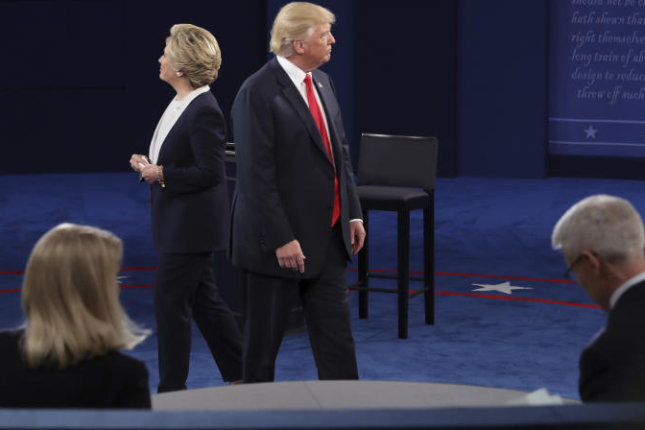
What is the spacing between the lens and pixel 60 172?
23.8 metres

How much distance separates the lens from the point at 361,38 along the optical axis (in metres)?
22.9

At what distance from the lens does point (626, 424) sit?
4.17 metres

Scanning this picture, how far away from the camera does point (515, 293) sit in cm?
1524

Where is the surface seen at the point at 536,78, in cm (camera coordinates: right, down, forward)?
(176, -113, 2267)

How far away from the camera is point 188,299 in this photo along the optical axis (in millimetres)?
10904

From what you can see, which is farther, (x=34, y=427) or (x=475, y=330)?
(x=475, y=330)

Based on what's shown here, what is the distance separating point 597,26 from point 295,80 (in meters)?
13.3

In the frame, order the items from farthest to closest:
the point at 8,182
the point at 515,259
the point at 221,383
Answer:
1. the point at 8,182
2. the point at 515,259
3. the point at 221,383

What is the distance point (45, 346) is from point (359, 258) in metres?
8.69

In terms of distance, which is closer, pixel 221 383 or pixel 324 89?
pixel 324 89

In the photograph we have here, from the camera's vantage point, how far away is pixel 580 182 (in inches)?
891

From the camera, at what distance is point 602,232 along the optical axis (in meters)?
5.61

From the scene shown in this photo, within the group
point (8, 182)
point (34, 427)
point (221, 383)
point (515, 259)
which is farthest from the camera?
point (8, 182)

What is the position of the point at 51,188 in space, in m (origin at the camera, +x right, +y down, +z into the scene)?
(-2.19, -0.21, 22.24)

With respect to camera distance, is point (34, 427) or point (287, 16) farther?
point (287, 16)

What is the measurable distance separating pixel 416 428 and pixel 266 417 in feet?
0.75

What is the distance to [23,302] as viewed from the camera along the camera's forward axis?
18.4 ft

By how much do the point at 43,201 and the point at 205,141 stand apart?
1080cm

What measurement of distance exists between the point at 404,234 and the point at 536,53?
9.56 metres

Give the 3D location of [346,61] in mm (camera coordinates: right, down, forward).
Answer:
(206, -1289, 23139)

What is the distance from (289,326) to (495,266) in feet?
10.9

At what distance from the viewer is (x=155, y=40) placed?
2364cm
